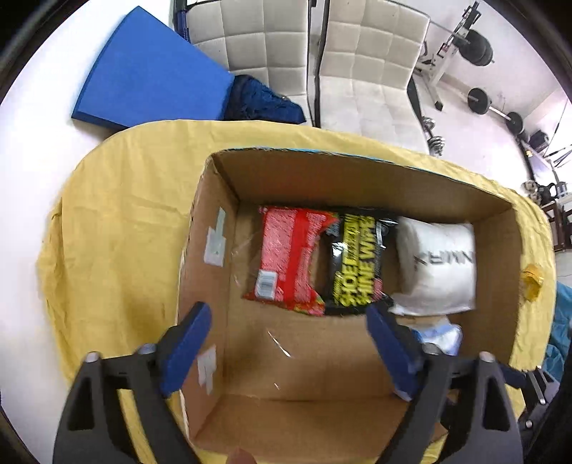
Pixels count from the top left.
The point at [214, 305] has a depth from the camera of 194 mm.
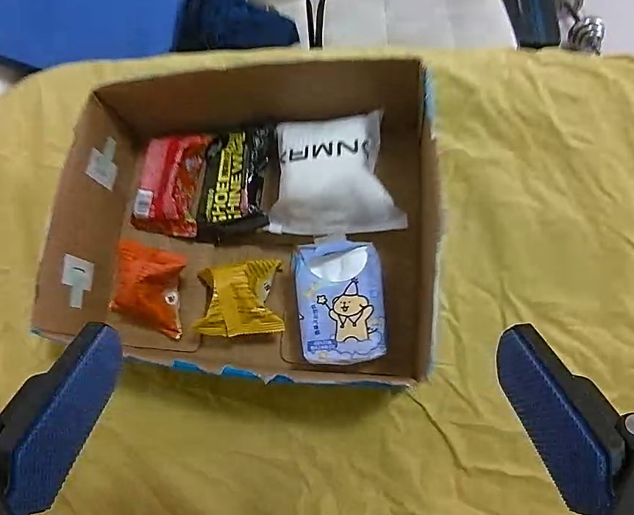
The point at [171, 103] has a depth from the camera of 419 mm.
